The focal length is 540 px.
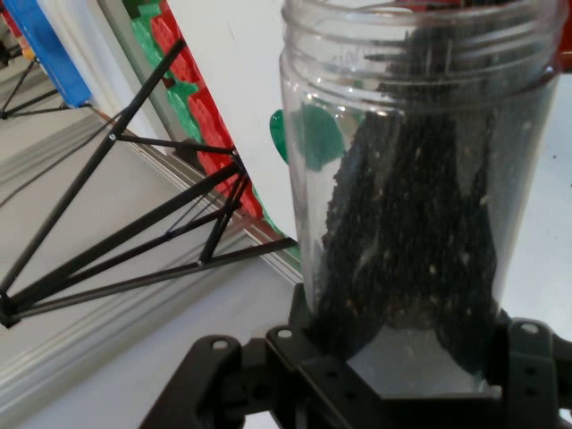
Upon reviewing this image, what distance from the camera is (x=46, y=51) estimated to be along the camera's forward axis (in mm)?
1842

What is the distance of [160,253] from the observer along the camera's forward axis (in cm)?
122.7

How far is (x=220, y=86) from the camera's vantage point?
67.3cm

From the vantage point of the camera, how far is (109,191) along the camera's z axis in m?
1.785

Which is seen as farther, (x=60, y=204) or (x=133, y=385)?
(x=133, y=385)

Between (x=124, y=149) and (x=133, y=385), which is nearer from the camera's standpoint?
(x=133, y=385)

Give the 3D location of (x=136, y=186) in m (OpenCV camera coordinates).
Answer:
(-0.485, -0.090, 1.750)

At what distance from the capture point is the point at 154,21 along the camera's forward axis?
0.974 m

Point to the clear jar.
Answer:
[415,180]

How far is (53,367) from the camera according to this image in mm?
1073

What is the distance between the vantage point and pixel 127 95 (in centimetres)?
131.3

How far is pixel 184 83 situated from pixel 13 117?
2.221m

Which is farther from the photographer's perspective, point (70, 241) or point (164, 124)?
point (70, 241)

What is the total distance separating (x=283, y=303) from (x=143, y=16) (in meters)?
0.612

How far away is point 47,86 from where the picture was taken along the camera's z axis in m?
3.173

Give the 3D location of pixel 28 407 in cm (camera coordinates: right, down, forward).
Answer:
(-47.9, 36.0, 101.1)

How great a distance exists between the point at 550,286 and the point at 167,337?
823 mm

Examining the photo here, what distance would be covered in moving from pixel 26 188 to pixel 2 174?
1.097 ft
